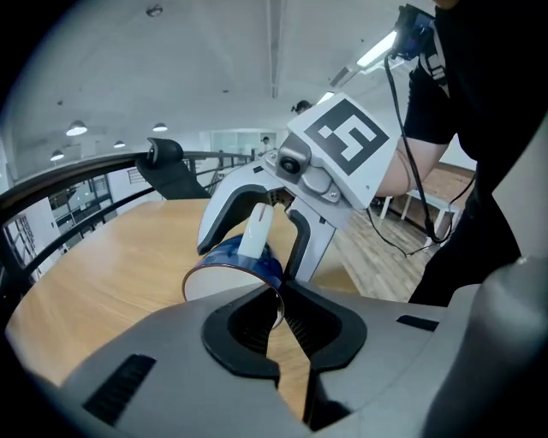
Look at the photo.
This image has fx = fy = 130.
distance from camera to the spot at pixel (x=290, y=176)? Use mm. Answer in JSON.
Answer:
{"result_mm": 107}
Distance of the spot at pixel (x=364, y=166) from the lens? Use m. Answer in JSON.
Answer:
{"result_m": 0.084}
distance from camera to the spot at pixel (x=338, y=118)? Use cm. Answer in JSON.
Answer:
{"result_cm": 8.3}
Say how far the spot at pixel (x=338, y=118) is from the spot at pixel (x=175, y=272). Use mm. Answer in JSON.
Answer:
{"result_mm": 303}
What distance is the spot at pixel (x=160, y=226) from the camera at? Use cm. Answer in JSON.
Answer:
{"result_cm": 31.2}
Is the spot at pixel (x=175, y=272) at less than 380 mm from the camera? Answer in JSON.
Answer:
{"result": true}
